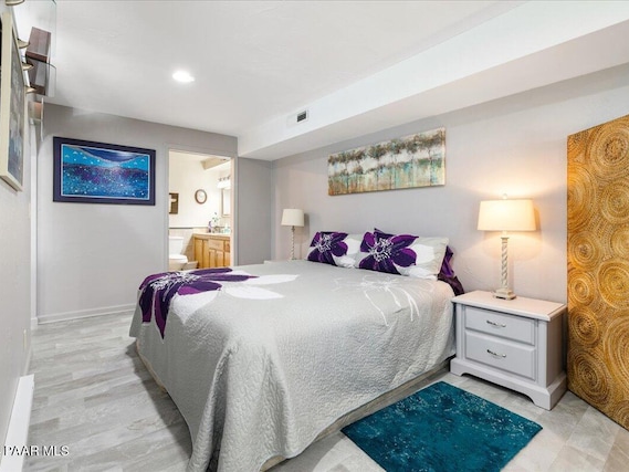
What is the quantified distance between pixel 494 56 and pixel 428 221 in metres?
1.50

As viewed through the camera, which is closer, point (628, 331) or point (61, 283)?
point (628, 331)

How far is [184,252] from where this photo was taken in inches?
278

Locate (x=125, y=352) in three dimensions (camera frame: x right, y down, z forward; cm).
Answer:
(-165, 101, 284)

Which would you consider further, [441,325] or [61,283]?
[61,283]

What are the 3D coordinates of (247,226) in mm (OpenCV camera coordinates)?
(-1071, -157, 5170)

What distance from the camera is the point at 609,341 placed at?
1.97m

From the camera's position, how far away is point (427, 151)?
10.5ft

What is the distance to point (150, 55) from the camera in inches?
102

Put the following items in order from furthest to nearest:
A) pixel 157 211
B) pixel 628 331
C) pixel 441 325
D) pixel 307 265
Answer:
1. pixel 157 211
2. pixel 307 265
3. pixel 441 325
4. pixel 628 331

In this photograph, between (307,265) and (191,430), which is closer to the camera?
(191,430)

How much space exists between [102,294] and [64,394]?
213cm

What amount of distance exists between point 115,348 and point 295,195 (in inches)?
119

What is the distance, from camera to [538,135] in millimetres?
2483

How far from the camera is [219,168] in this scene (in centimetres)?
720

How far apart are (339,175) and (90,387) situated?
3219 mm

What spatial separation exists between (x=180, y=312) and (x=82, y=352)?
1649 millimetres

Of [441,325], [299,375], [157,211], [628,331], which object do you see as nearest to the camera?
[299,375]

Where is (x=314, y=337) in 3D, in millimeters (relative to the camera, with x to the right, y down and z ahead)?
(-1, 497, 1599)

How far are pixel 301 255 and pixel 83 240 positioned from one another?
9.09 feet

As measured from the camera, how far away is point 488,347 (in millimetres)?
2314

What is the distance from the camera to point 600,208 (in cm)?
203

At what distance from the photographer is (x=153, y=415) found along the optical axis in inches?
76.0
